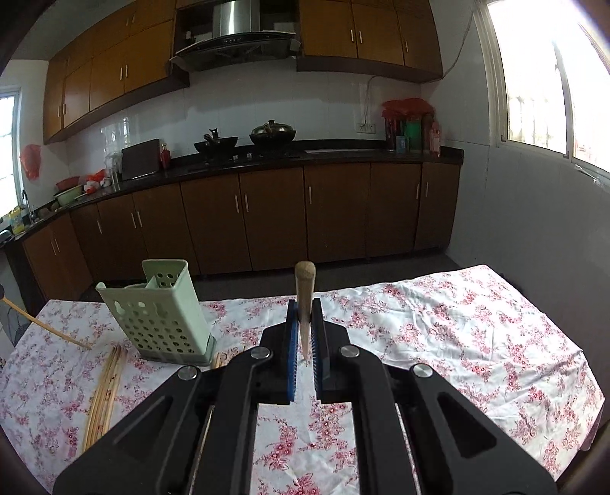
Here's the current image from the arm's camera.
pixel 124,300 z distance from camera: 0.2 metres
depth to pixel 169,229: 1.4 metres
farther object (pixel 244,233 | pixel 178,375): Pixel 244,233
